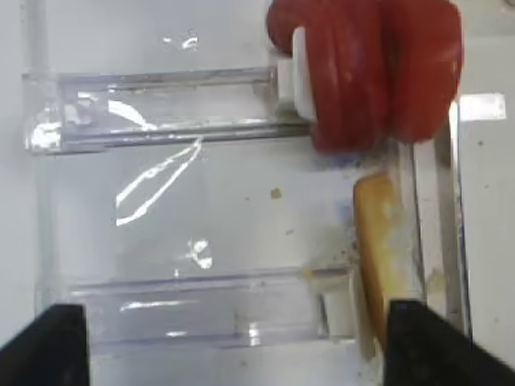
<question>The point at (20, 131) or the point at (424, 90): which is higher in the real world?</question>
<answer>The point at (424, 90).</answer>
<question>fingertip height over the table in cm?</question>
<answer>About 20.7cm.</answer>
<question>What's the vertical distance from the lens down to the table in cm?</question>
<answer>About 32.9cm.</answer>
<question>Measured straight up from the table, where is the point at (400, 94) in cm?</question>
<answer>About 5.9cm.</answer>
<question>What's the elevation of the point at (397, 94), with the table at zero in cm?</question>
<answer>About 5.8cm.</answer>
